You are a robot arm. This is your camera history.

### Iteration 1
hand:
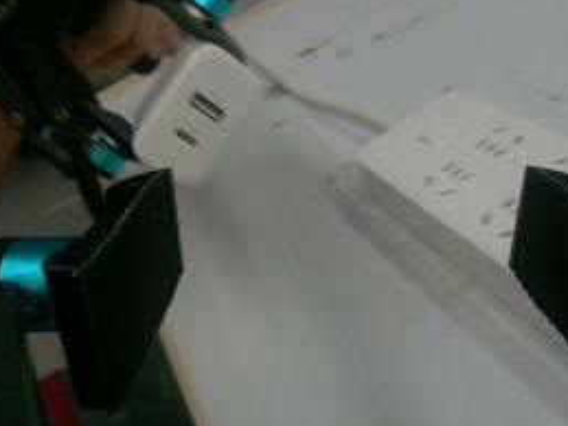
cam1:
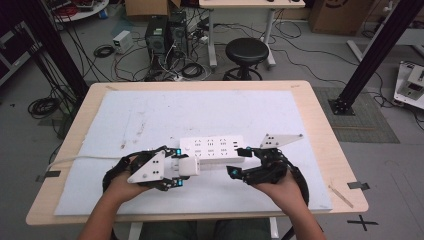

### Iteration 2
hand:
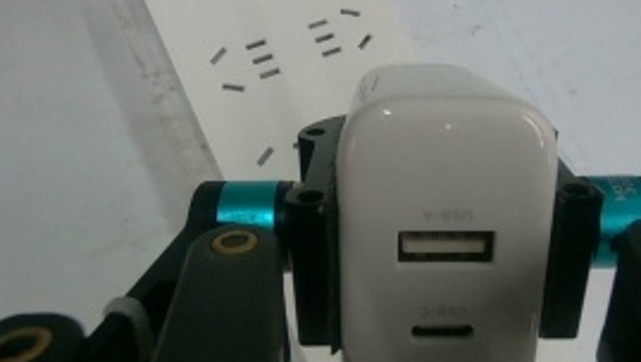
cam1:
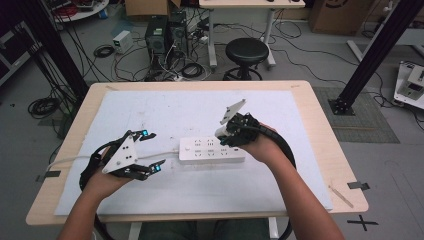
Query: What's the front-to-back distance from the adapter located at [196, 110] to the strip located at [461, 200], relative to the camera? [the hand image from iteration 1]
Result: My estimate is 2.9 inches.
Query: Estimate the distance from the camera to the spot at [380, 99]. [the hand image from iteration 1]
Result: 15.0 inches.
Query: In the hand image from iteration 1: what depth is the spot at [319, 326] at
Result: About 10.1 inches.
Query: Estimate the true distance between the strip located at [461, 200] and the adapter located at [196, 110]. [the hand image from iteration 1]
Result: Estimated: 5.8 inches.
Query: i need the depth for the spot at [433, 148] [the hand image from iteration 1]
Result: Roughly 10.9 inches.
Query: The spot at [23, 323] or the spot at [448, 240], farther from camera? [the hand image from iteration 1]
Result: Looks like the spot at [448, 240].
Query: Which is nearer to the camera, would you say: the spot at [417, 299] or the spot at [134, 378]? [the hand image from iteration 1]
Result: It looks like the spot at [134, 378] is nearer.
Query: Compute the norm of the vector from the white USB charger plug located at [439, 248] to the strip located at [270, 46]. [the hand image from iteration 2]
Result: Estimated: 5.4 inches.
